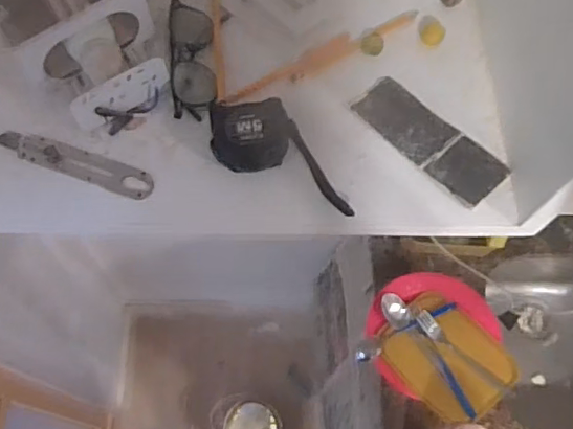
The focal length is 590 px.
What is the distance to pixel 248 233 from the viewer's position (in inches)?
80.99

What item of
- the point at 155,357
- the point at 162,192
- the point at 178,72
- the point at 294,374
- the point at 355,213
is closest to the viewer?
the point at 355,213

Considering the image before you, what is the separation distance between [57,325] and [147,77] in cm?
98.7

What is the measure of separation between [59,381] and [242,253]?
82.3 cm

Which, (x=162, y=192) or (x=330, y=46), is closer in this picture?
(x=330, y=46)

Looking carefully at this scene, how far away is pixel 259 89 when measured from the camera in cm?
58.7

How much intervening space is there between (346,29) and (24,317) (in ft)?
2.99

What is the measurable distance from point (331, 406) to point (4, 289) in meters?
1.13

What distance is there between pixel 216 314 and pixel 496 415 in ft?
3.70

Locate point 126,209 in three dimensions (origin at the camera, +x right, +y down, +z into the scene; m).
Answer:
(-0.464, -0.013, 1.676)

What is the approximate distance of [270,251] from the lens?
7.009 ft

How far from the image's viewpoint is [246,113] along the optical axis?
1.782 feet

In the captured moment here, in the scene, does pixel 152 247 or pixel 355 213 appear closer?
pixel 355 213

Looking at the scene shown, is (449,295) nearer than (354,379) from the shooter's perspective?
Yes

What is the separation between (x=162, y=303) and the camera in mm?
1907

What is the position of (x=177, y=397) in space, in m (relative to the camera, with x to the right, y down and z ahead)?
(-0.366, 0.614, 1.952)

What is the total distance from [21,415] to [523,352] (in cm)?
114.0

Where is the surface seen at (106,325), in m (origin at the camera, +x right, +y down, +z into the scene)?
(-0.533, 0.330, 1.706)

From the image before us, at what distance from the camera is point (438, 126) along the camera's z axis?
578 millimetres

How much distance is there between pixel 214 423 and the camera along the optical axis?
5.965ft

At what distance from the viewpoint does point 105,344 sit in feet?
5.59

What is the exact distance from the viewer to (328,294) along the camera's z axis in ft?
5.85

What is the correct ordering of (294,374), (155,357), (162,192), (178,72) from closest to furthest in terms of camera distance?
1. (178,72)
2. (162,192)
3. (155,357)
4. (294,374)
